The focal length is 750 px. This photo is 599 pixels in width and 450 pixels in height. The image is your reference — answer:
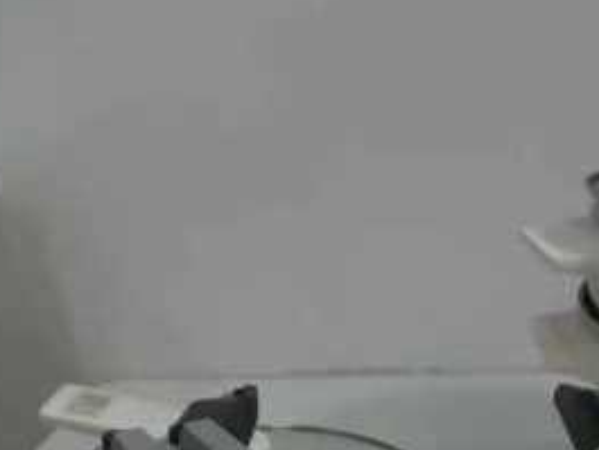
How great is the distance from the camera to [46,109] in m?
0.729

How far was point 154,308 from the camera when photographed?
0.758 metres

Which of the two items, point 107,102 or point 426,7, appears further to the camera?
point 107,102

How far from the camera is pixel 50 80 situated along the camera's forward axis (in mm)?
723

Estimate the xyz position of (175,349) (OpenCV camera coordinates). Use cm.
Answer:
(-12.3, 12.5, 76.5)

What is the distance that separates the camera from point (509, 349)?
0.719 meters

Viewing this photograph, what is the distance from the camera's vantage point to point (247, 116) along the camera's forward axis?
27.79 inches

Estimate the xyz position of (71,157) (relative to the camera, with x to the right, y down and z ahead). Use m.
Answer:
(-0.217, -0.065, 0.736)

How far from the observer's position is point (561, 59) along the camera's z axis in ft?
2.158

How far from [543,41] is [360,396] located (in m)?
0.363

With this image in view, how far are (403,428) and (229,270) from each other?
233mm

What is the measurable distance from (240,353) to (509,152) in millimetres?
330

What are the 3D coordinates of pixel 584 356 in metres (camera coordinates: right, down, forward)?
(0.151, 0.069, 0.381)

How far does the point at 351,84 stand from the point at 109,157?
0.792ft

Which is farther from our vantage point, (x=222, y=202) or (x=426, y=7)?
(x=222, y=202)

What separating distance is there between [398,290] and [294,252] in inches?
4.24

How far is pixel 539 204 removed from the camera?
0.688m

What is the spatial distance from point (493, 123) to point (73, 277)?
1.432ft

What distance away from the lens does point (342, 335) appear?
2.424 ft

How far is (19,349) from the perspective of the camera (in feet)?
2.578
